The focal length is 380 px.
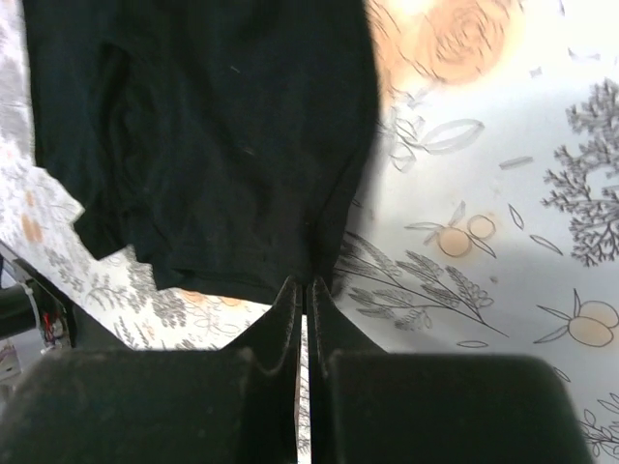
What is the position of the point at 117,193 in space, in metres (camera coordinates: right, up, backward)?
(-0.137, 0.030, -0.268)

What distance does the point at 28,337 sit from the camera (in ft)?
2.043

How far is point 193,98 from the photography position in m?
0.196

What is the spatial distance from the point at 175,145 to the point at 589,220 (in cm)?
19.6

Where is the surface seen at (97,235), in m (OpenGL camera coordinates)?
(-0.159, 0.001, -0.281)

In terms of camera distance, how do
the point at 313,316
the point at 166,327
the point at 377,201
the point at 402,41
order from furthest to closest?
the point at 166,327 > the point at 377,201 > the point at 402,41 > the point at 313,316

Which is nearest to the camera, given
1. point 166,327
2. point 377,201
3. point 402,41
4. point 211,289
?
point 402,41

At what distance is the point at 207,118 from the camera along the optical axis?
0.637ft

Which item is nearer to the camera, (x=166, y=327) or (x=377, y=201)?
(x=377, y=201)

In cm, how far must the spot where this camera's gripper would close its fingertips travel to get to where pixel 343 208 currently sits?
3.6

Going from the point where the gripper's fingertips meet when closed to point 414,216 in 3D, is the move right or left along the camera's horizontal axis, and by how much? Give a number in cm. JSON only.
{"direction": "right", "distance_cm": 4.0}

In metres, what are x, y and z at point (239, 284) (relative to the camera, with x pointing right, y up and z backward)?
(-0.040, -0.027, -0.214)

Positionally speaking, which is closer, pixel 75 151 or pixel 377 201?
pixel 377 201

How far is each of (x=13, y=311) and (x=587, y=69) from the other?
1.927 feet

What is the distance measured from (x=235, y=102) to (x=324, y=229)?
0.077m

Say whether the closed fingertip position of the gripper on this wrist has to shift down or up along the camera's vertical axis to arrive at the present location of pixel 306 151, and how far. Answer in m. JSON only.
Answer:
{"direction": "up", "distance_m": 0.055}

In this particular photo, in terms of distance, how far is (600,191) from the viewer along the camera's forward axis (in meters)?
0.105

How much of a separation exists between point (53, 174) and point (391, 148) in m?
0.350

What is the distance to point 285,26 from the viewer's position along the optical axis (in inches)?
6.07

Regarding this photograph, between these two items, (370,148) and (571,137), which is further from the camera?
(370,148)

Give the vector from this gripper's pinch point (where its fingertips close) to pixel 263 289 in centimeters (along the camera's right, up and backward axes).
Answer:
(-2.3, -0.9, -5.4)

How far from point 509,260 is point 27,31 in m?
0.408

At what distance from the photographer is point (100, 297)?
1.210 ft

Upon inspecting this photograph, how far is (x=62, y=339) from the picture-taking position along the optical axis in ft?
1.532

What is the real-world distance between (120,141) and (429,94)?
208 mm

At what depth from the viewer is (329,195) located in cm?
16.0

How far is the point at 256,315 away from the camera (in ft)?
0.708
